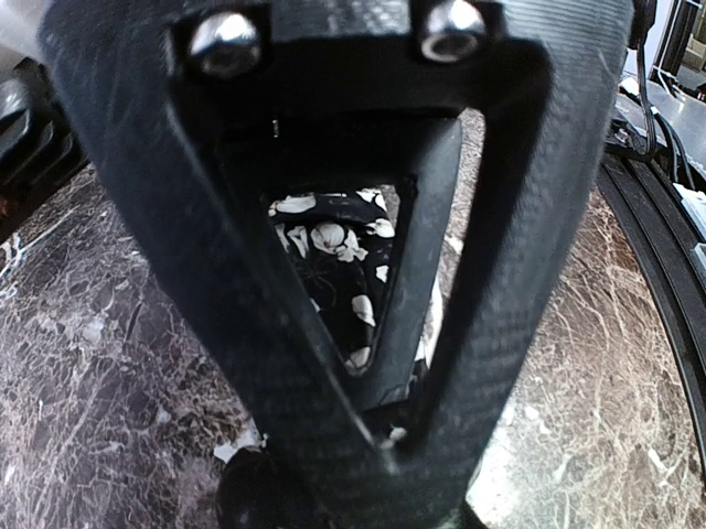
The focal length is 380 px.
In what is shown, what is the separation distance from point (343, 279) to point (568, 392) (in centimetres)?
9.1

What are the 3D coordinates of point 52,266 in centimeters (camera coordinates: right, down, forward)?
(-14.6, 0.0, 15.1)

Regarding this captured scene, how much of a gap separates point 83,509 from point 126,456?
25 mm

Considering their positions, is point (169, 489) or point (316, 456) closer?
point (316, 456)

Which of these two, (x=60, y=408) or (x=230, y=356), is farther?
(x=60, y=408)

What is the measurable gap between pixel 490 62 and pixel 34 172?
98 millimetres

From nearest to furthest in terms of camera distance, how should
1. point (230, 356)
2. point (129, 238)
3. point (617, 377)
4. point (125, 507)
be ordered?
point (230, 356) → point (125, 507) → point (617, 377) → point (129, 238)

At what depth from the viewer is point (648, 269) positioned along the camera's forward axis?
15.2 centimetres

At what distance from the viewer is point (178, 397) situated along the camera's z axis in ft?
0.371

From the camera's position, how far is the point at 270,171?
3.36 inches

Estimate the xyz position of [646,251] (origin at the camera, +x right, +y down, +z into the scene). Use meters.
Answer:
(0.165, -0.008, 0.160)

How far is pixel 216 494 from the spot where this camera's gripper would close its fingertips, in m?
0.041

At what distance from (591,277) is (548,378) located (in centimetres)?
6.2

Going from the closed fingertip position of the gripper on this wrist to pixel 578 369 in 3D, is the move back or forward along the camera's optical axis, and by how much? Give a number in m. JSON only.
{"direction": "forward", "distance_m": 0.026}

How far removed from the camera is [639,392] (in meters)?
0.109

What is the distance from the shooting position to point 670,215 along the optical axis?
0.181 m

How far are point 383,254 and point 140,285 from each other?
0.101m

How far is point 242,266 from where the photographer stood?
36 millimetres

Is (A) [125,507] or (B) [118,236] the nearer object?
(A) [125,507]

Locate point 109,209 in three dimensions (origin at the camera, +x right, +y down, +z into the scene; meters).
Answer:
(-0.128, -0.031, 0.179)

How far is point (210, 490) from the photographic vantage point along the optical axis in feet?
0.306

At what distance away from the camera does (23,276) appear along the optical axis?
14.7 centimetres

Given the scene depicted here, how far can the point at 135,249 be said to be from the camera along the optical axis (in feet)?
0.520

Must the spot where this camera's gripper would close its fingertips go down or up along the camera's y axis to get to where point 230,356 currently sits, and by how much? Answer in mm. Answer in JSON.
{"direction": "up", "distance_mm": 45}

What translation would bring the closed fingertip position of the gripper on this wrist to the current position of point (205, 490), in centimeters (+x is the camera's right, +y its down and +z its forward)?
(-4.3, 1.2, 0.1)

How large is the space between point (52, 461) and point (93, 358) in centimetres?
4.3

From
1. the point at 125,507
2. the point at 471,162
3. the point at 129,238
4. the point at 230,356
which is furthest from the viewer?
the point at 471,162
